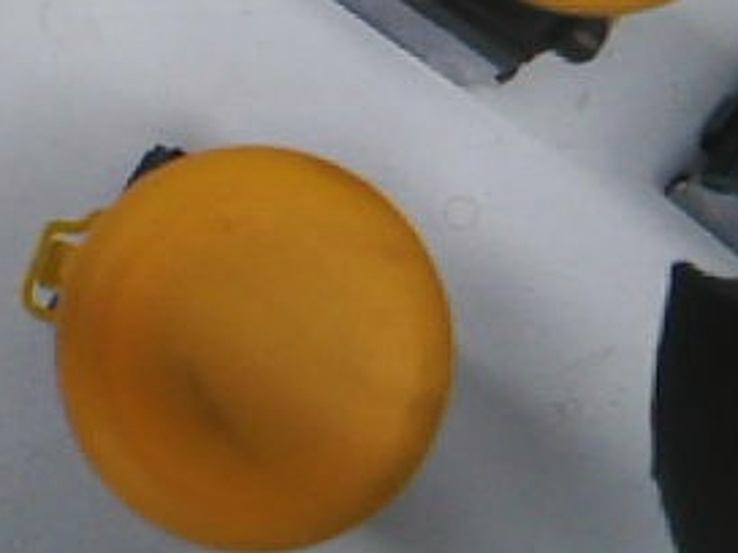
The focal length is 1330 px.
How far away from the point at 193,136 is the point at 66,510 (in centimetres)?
5.8

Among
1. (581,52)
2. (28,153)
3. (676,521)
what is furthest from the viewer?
(28,153)

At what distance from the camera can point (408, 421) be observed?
0.132 meters

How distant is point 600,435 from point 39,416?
0.084 metres

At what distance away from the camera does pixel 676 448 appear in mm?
107

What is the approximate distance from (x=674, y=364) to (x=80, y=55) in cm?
11.7

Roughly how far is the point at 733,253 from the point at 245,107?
78mm

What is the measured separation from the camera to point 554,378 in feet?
0.695

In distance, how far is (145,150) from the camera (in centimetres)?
19.8

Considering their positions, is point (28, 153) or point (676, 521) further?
point (28, 153)

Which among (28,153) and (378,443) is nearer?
(378,443)

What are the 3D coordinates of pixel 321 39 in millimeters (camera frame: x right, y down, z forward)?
(-7, -36, 204)

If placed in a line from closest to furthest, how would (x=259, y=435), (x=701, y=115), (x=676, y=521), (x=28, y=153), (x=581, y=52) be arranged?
(x=676, y=521)
(x=259, y=435)
(x=581, y=52)
(x=28, y=153)
(x=701, y=115)

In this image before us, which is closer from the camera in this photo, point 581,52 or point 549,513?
point 581,52

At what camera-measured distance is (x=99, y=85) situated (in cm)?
19.7

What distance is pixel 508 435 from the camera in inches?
8.29

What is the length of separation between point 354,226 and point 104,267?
24 millimetres

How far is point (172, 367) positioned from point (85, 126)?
8.0 cm

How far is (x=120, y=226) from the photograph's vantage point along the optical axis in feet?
0.419

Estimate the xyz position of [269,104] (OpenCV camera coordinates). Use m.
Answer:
(-0.015, -0.026, 0.202)

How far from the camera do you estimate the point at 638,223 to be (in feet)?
0.702

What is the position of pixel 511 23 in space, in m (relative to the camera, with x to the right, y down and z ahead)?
(0.018, -0.032, 0.172)

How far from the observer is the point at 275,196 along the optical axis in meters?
0.129
